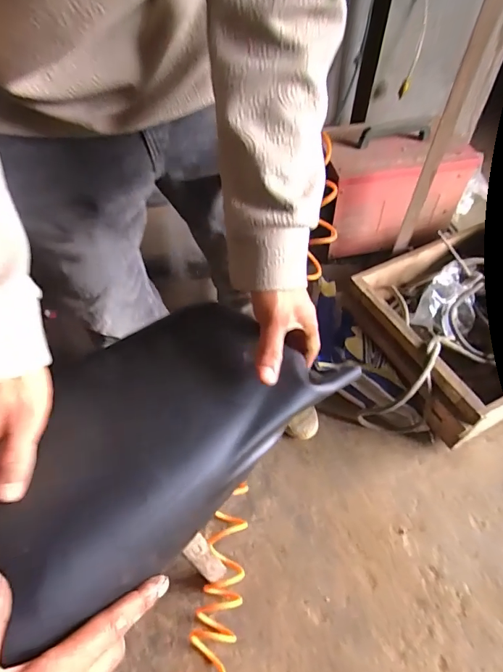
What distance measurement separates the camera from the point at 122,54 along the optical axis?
0.326 meters

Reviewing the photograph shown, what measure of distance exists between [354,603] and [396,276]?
729 millimetres

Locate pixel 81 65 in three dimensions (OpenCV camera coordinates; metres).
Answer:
(-0.135, -0.214, 0.327)

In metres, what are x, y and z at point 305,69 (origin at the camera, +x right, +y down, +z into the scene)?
(0.043, -0.214, 0.330)

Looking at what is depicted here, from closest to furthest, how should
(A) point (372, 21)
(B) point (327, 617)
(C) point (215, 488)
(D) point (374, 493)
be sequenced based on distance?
(C) point (215, 488), (B) point (327, 617), (D) point (374, 493), (A) point (372, 21)

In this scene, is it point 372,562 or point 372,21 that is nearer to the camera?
point 372,562

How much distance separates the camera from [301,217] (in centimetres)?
36.9

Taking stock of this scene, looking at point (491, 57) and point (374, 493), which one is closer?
point (374, 493)

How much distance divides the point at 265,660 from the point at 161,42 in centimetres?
92.1

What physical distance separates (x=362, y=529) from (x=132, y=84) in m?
0.848

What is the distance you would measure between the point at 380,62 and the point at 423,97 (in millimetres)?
166

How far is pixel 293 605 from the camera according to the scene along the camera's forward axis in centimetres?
77.8

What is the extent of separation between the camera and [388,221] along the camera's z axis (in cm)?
108.6

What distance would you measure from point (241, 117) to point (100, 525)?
343 millimetres

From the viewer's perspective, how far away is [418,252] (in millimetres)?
1015

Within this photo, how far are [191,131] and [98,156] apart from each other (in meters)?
0.107

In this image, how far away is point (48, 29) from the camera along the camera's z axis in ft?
0.886

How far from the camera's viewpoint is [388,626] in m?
0.753

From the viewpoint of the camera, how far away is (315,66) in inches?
13.30

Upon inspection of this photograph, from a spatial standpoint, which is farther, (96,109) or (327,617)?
(327,617)

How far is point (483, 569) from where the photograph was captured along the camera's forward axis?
79.9 cm

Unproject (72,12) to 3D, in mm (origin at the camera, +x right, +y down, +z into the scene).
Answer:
(-113, -203, 259)

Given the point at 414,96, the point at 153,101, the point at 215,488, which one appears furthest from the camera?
the point at 414,96
